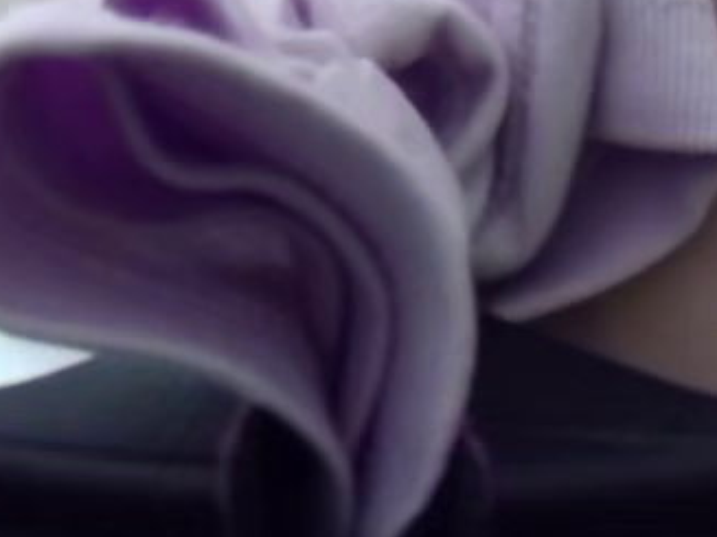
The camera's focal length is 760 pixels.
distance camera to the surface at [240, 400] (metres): 0.065
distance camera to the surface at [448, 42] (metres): 0.077
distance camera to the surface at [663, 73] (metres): 0.073
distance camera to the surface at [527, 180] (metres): 0.080
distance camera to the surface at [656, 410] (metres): 0.055
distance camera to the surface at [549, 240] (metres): 0.086
